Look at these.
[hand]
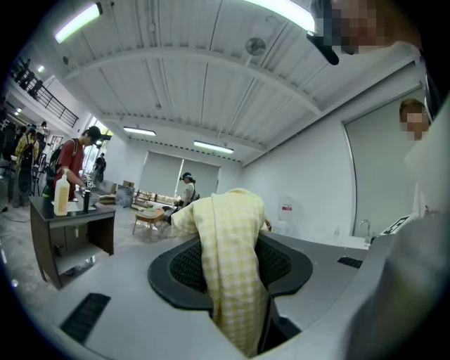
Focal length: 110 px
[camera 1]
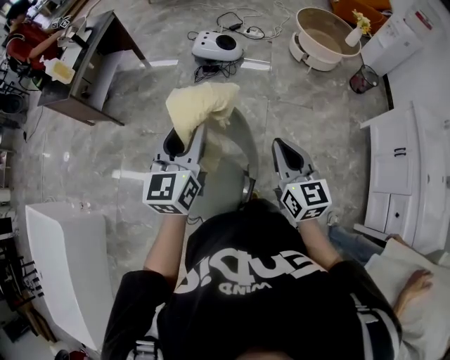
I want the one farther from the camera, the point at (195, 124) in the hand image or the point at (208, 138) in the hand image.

The point at (208, 138) in the hand image

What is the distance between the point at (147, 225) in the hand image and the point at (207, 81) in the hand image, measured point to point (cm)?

About 342 cm

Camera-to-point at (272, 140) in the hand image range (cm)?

About 268 cm

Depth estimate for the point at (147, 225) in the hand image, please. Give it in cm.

About 226 cm

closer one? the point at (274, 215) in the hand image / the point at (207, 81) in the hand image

The point at (207, 81) in the hand image

